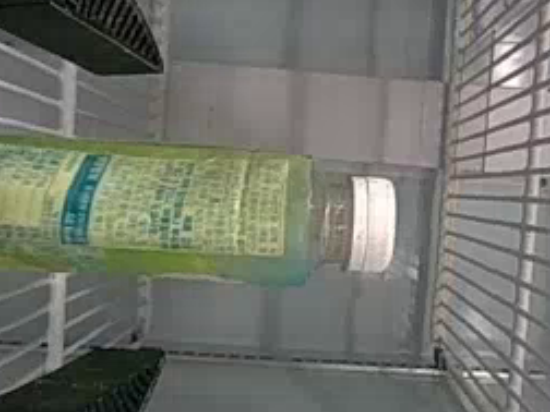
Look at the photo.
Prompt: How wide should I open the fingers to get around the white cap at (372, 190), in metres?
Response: 0.016 metres or so.

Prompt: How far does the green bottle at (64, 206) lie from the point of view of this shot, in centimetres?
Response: Around 16.8 centimetres.

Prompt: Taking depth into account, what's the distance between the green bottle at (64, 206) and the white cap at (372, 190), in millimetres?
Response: I'd say 114 millimetres.

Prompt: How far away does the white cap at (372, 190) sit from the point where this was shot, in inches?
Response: 7.5 inches from the camera.

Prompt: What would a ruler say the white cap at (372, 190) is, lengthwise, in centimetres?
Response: Approximately 3.7 centimetres.

